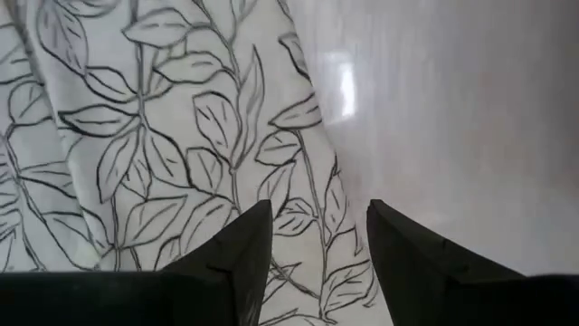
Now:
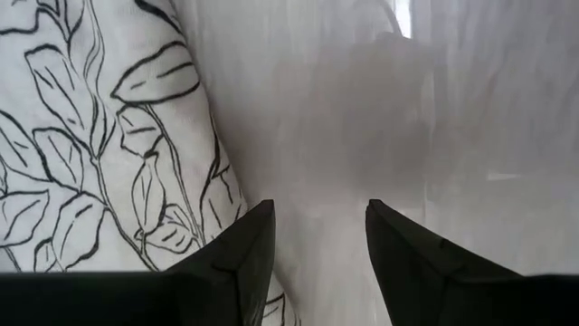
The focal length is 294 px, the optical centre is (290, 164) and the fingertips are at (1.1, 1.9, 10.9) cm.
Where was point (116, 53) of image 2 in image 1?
[279, 98]
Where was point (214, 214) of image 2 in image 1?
[335, 199]
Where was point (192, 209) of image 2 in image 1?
[317, 197]
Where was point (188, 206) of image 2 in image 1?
[314, 195]
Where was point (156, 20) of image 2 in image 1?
[306, 80]
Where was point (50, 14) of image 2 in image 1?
[228, 73]
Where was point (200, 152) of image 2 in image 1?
[327, 158]
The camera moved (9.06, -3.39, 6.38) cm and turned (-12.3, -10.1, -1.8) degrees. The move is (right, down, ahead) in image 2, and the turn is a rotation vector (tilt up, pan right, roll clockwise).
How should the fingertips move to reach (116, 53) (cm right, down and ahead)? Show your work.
In image 1: (279, 98)
Lens distortion: small
Without the rotation = (279, 98) rotated by (12.3, 10.1, 1.8) degrees = (336, 26)
Parallax in x = 336 − 116 = 220 px
Pixels from centre = 336 − 290 = 46 px
Depth = (focal length × move right − pixels from centre × move ahead) ÷ parallax = (294 × 9.06 − 46 × 6.38) ÷ 220 = (2663.64 − 293.48) ÷ 220 = 2370.16 ÷ 220 = 10.8 cm
Right of the camera = (x − centre x) × depth ÷ focal length = (116 − 290) × 10.8 ÷ 294 = -6.4 cm
Down from the camera = (y − centre y) × depth ÷ focal length = (53 − 164) × 10.8 ÷ 294 = -4.1 cm
From the fingertips = (right, down, depth) − fingertips = (-6.4, -4.1, 10.8) − (1.1, 1.9, 10.9) = (-7.5, -6.0, -0.1) cm
Would closing now pinch that exact spot? no
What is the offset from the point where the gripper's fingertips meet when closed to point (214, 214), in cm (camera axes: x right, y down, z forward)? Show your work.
In image 1: (335, 199)
Lens distortion: small
Without the rotation = (335, 199) rotated by (12.3, 10.1, 1.8) degrees = (390, 138)
Parallax in x = 390 − 214 = 176 px
Pixels from centre = 390 − 290 = 100 px
Depth = (focal length × move right − pixels from centre × move ahead) ÷ parallax = (294 × 9.06 − 100 × 6.38) ÷ 176 = (2663.64 − 638) ÷ 176 = 2025.64 ÷ 176 = 11.5 cm
Right of the camera = (x − centre x) × depth ÷ focal length = (214 − 290) × 11.5 ÷ 294 = -3.0 cm
Down from the camera = (y − centre y) × depth ÷ focal length = (214 − 164) × 11.5 ÷ 294 = 2.0 cm
From the fingertips = (right, down, depth) − fingertips = (-3.0, 2.0, 11.5) − (1.1, 1.9, 10.9) = (-4.1, 0.1, 0.6) cm
Would closing now pinch that exact spot? maybe
